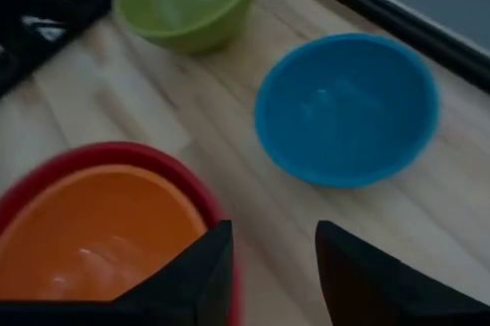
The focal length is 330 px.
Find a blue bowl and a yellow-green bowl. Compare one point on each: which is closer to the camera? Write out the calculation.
Blue bowl: at (347, 105), depth ≈ 34.3 cm
Yellow-green bowl: at (181, 15), depth ≈ 45.7 cm
Compare the depths: 34.3 < 45.7
Answer: blue bowl
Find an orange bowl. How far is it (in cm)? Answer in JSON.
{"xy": [83, 241], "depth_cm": 31.2}
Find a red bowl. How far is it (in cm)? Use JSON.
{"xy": [0, 218], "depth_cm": 29.9}
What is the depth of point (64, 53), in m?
0.53
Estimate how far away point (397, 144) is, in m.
0.28
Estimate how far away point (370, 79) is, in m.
0.32
